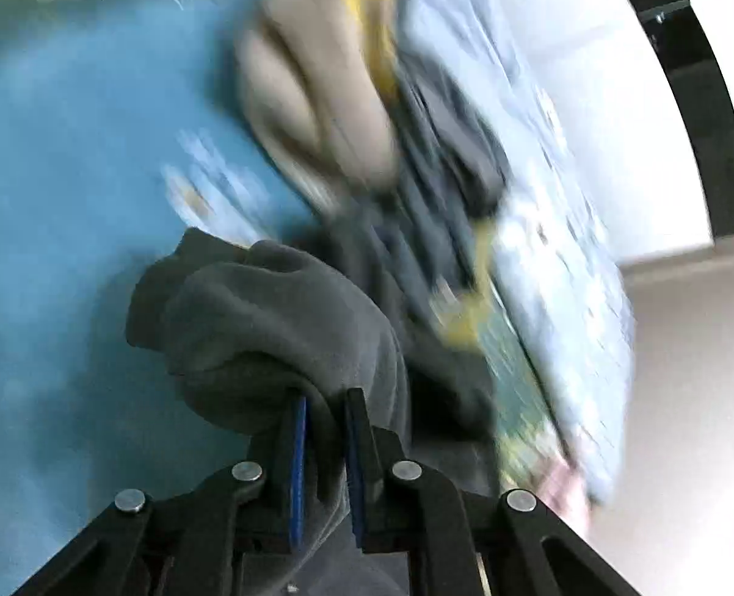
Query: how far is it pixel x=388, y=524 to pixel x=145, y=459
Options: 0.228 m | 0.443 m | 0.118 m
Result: 0.228 m
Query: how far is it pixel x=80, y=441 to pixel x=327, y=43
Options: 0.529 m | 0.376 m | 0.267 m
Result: 0.376 m
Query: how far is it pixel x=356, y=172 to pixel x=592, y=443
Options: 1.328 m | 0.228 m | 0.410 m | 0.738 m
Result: 0.738 m
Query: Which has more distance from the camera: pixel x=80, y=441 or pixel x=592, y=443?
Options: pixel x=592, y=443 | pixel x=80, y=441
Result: pixel x=592, y=443
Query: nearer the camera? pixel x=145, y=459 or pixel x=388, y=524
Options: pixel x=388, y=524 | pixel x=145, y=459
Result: pixel x=388, y=524
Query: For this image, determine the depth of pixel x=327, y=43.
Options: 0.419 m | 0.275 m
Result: 0.275 m
